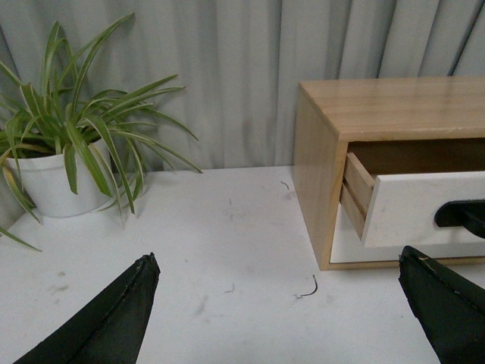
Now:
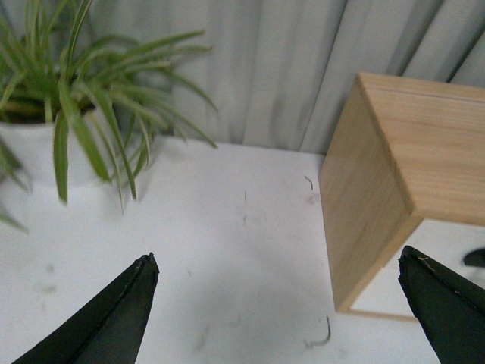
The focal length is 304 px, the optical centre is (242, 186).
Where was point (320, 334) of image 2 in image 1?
[308, 288]
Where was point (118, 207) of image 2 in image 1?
[119, 223]
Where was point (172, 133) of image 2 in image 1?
[162, 168]
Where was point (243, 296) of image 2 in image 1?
[236, 270]
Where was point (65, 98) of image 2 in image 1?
[72, 131]
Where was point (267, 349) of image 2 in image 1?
[261, 305]
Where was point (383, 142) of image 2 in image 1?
[317, 111]
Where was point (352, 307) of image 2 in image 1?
[330, 261]
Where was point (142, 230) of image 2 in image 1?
[141, 236]
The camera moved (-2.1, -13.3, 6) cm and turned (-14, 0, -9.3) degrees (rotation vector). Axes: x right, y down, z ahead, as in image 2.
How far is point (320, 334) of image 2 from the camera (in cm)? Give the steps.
Same point in image 1: (308, 288)
Lens distortion: small
With the camera's turn undone = (308, 288) rotated by (14, 0, 9.3) degrees = (294, 219)
Shift in y = 219 - 334 = -115 px
Pixels from centre = 219 - 186 = 33 px
Depth = (focal length × move down - pixels from centre × move ahead) / shift = (304 × (-13.3) - 33 × 6) / (-115) = (-4043.2 - 198) / (-115) = -4241.2 / (-115) = 36.9 cm
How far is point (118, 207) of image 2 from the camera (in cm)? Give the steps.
Same point in image 1: (119, 223)
Lens distortion: small
With the camera's turn undone = (119, 223) rotated by (14, 0, 9.3) degrees = (120, 128)
Shift in y = 128 - 207 = -79 px
Pixels from centre = 128 - 186 = -58 px
Depth = (focal length × move down - pixels from centre × move ahead) / shift = (304 × (-13.3) - (-58) × 6) / (-79) = (-4043.2 - (-348)) / (-79) = -3695.2 / (-79) = 46.8 cm
